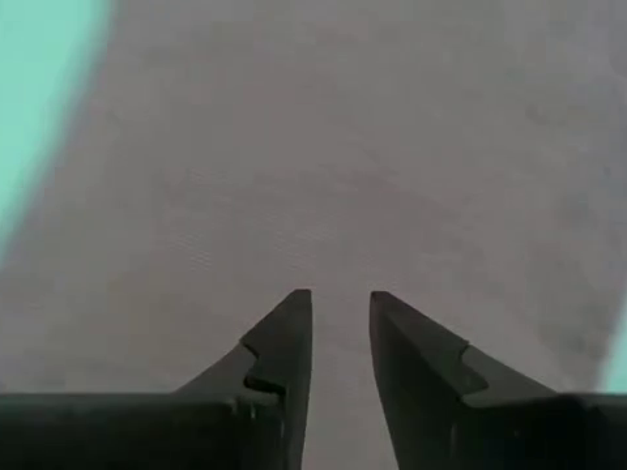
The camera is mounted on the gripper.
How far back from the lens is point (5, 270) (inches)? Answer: 7.1 inches.
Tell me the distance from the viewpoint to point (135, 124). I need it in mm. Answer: It's about 189 millimeters away.
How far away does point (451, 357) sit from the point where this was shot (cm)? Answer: About 7.0 centimeters from the camera.
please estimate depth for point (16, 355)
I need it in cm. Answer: 18.1 centimeters from the camera.
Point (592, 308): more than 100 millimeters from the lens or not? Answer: yes
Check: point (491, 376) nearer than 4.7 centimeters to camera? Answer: no
